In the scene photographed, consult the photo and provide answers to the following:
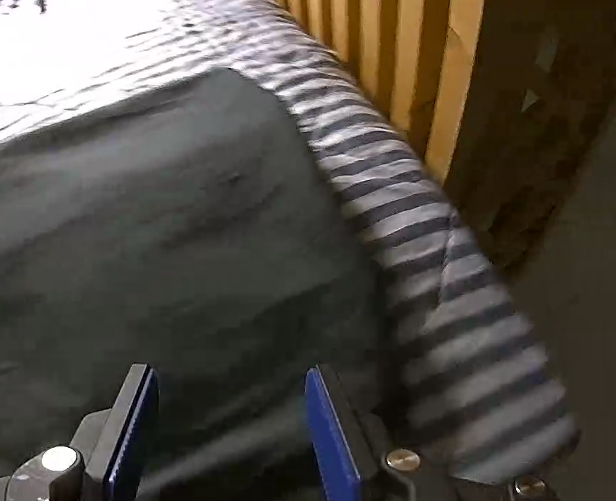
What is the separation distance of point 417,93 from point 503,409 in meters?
0.22

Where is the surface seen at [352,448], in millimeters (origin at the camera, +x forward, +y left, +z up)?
(82, -10, -40)

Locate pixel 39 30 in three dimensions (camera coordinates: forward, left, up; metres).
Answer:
(0.451, 0.348, 0.307)

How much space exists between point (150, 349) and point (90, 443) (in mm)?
109

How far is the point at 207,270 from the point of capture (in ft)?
0.67

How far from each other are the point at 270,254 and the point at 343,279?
37 mm

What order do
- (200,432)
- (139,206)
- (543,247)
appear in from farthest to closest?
(543,247) > (139,206) > (200,432)

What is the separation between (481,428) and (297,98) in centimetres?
26.7

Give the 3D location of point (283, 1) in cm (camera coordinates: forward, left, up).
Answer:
(46.7, 1.8, 30.1)

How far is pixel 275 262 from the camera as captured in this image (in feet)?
0.67

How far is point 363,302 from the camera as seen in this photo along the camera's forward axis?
0.649 feet

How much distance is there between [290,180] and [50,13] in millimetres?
536

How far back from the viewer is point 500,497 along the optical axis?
0.234 ft

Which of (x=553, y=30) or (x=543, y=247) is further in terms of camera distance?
(x=543, y=247)

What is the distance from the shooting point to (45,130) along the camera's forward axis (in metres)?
0.27

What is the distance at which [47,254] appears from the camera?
20.8cm

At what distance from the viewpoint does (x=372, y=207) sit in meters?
0.26

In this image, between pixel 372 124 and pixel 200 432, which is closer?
pixel 200 432

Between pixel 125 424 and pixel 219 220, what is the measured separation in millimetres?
145

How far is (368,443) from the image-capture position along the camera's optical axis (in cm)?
8.4

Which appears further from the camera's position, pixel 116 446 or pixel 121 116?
pixel 121 116

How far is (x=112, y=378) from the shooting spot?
0.577ft

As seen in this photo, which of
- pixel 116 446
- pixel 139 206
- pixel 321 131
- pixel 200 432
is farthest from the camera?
pixel 321 131
